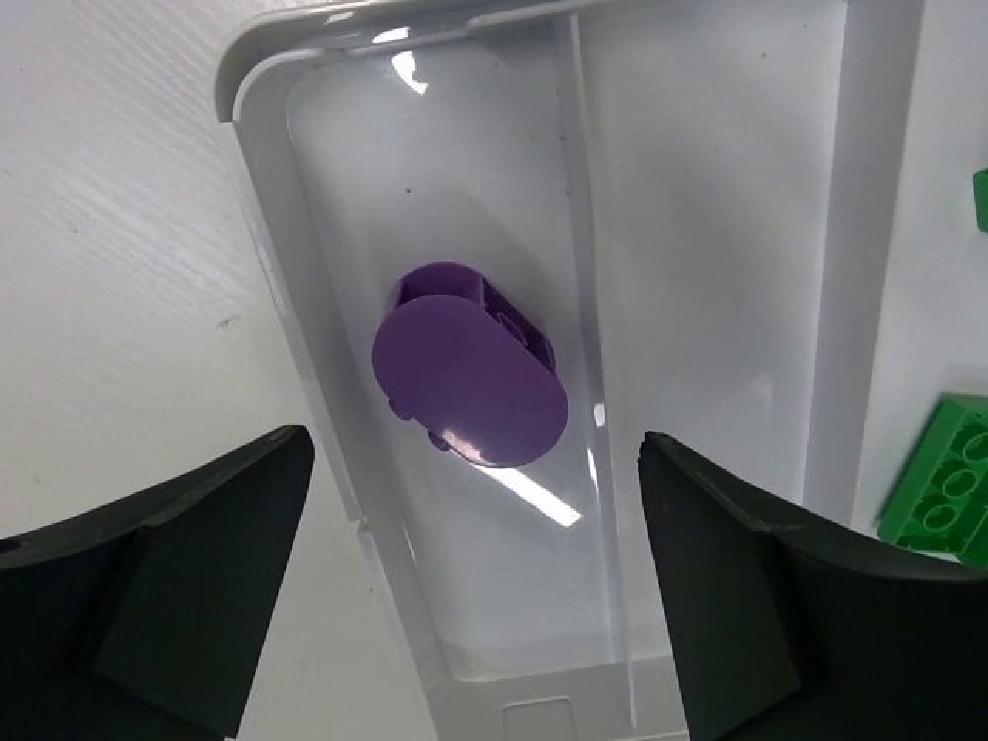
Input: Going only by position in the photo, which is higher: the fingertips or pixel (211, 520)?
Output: The fingertips are higher in the photo.
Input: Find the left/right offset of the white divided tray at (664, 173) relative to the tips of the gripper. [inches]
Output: About 2.2 inches to the right.
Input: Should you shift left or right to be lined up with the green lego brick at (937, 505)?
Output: That's right.
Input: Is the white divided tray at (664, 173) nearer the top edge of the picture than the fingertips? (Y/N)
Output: Y.
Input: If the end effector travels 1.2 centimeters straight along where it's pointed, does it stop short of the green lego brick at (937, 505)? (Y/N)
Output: Y
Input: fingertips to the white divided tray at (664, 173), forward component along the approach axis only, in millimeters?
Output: 79 millimeters.
